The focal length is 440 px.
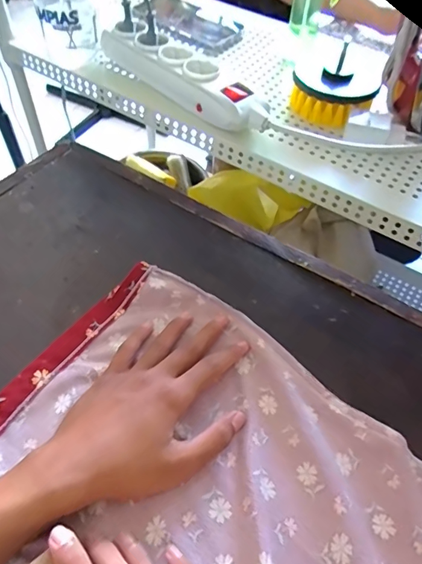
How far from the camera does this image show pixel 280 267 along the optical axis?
0.478 meters

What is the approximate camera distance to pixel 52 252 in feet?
1.611

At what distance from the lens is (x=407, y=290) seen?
0.765 meters

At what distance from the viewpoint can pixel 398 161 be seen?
1.536 feet

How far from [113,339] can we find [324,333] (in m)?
0.205

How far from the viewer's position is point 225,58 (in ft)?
1.923

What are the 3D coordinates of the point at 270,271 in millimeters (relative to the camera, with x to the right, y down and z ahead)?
(64, -11, 476)

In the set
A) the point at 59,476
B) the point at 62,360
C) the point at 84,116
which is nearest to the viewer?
the point at 59,476

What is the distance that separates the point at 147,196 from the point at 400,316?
31.7 cm

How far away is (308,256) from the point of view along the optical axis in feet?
1.609

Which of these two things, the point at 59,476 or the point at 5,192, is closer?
the point at 59,476

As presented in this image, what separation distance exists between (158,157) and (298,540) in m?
0.744

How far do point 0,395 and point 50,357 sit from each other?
51mm

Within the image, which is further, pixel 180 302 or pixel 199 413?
pixel 180 302

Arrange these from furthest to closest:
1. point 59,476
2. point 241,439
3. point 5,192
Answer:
point 5,192, point 241,439, point 59,476

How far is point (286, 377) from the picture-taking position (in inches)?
15.29

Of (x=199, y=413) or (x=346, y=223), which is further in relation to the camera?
(x=346, y=223)

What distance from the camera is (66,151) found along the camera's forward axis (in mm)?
593

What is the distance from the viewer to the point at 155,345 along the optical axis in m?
0.398

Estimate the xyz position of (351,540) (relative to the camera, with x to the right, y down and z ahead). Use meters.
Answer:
(0.100, 0.184, 0.315)

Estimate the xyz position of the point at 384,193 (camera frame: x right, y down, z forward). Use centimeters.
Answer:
(17.3, -8.8, 44.0)

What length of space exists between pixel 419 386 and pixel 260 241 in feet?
0.719

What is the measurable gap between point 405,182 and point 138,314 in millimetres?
299
